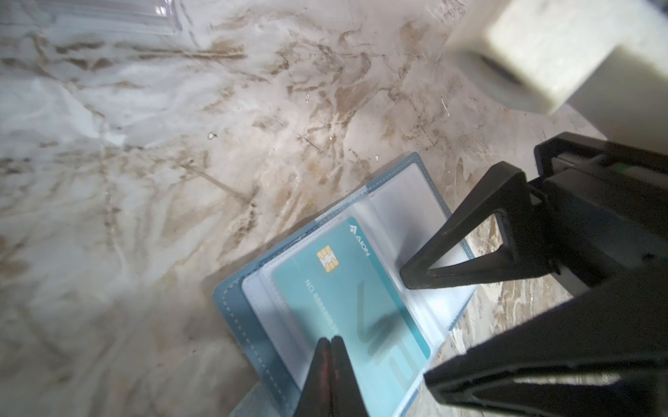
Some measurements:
How far away is the pale teal credit card at (335,285) from the hand's fingertips? 29mm
